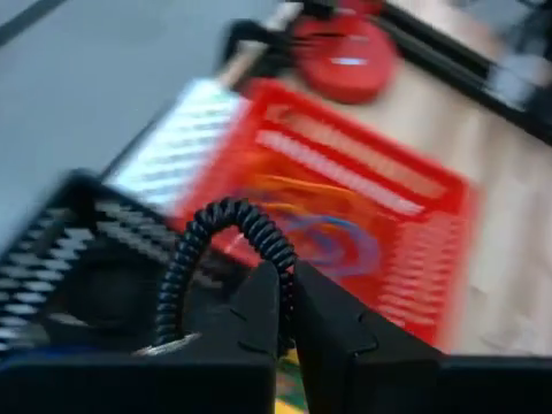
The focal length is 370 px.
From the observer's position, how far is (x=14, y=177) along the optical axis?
1168 millimetres

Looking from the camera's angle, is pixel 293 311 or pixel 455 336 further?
pixel 455 336

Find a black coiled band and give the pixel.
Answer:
(223, 219)

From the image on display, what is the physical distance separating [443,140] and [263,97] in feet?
1.226

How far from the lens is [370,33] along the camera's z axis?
527 millimetres

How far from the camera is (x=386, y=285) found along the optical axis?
24.2cm

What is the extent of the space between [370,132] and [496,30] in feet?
1.865

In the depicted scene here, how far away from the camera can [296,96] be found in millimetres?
234

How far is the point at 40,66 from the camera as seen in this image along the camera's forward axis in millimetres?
1361

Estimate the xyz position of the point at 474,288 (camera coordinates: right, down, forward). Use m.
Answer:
(0.227, 0.093, 0.441)

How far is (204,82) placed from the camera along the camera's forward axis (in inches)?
11.49

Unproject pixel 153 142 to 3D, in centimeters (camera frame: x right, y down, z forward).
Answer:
(-8.7, -4.6, 25.8)

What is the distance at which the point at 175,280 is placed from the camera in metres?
0.104

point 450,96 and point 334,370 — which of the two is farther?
point 450,96

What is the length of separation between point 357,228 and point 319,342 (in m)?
0.178

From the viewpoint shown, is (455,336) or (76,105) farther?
(76,105)

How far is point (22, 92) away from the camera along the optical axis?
1299mm

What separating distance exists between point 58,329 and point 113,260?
46 mm

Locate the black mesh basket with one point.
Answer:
[53, 276]
